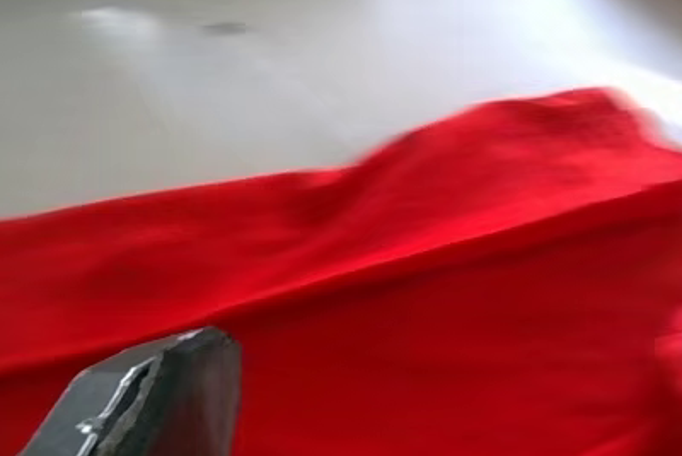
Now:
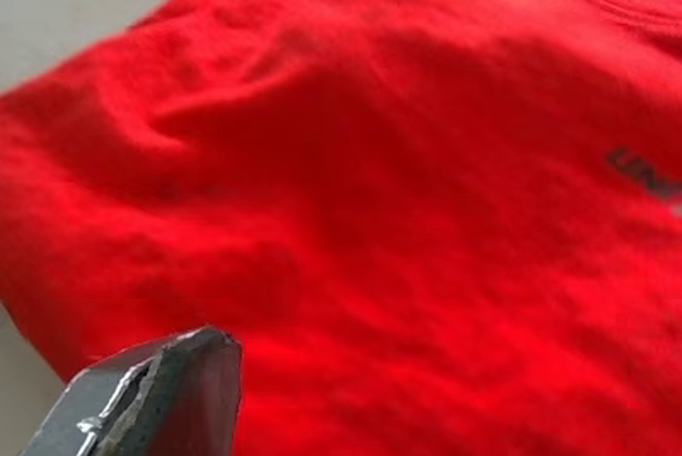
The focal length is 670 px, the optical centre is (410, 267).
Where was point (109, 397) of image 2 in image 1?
on the gripper
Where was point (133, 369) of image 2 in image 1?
on the gripper
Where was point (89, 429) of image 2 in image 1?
on the gripper
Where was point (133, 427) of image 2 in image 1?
on the gripper
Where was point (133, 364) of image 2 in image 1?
on the gripper
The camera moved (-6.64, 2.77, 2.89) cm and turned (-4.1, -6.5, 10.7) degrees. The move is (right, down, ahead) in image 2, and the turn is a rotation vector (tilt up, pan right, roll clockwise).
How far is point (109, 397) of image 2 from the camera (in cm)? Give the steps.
Match in image 1: it moves with the camera, so can't triangulate
Estimated depth ≈ 6.8 cm
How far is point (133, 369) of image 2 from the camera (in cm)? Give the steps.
Match in image 1: it moves with the camera, so can't triangulate
Estimated depth ≈ 7.3 cm
